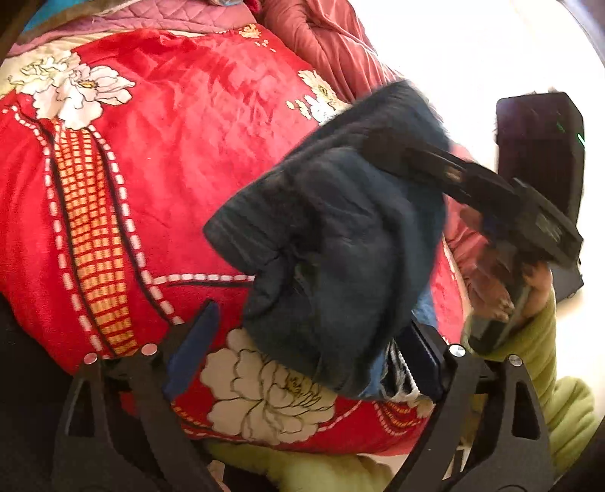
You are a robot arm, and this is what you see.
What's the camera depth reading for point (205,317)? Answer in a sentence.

In this image, the depth of point (205,317) is roughly 92 mm.

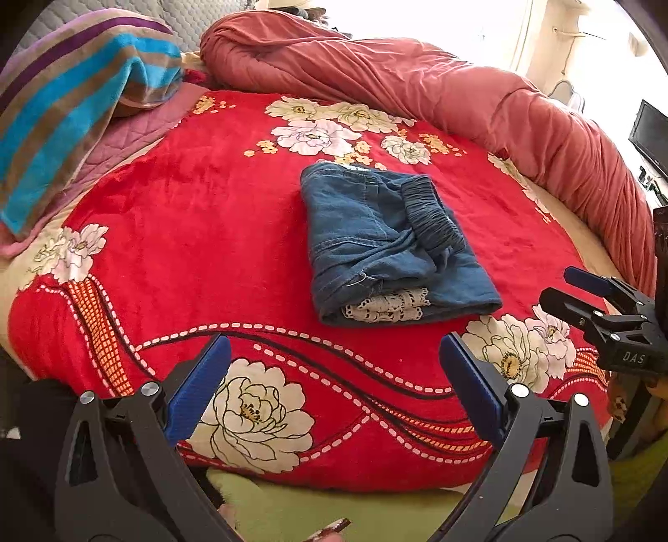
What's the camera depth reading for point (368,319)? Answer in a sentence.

In this image, the depth of point (368,319) is roughly 189 mm.

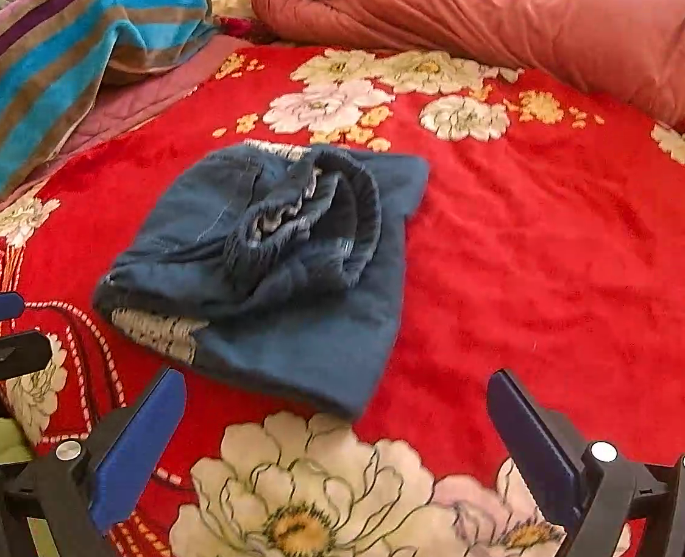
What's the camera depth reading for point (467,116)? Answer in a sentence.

In this image, the depth of point (467,116) is roughly 385 mm.

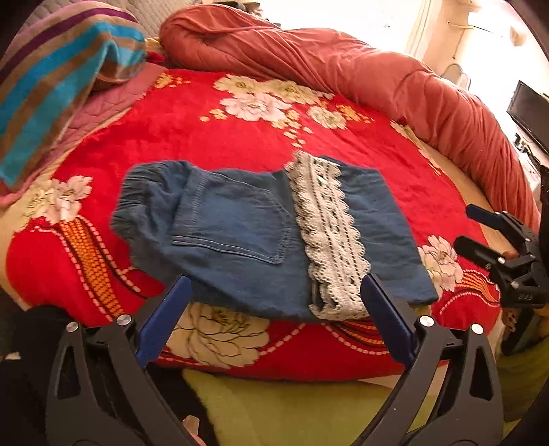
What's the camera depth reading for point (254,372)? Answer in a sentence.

In this image, the depth of point (254,372) is roughly 153 mm.

